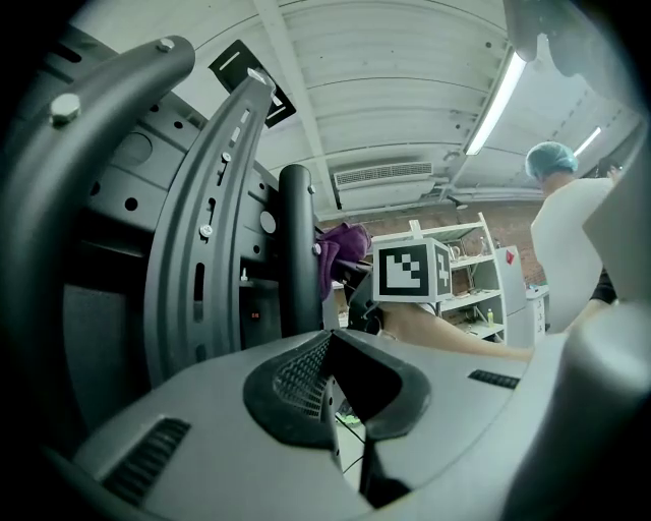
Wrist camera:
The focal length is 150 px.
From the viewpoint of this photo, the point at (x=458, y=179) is 1777 mm away.
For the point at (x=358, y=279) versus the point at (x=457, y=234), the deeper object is the point at (x=457, y=234).
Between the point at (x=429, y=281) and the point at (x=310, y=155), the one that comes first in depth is the point at (x=429, y=281).
